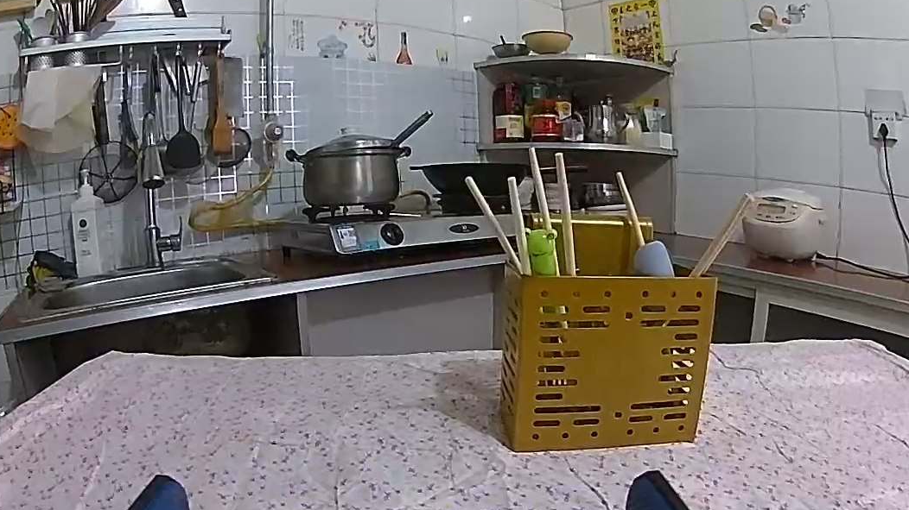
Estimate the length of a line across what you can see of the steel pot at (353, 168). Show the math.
True size ≈ 17.3 cm
Edge pixels: (359, 135), (375, 205)
Size in the image = sqrt((375 - 359)^2 + (205 - 135)^2) = 72 px
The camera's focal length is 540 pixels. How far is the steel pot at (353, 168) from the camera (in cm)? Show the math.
Depth = focal length * true size / size in the image = 540 * 17.3 / 72 = 129.8 cm
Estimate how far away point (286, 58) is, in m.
1.427
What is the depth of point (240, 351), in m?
1.084
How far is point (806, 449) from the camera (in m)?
0.326
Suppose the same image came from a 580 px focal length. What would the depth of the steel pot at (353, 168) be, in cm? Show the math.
Depth = focal length * true size / size in the image = 580 * 17.3 / 72 = 139.4 cm
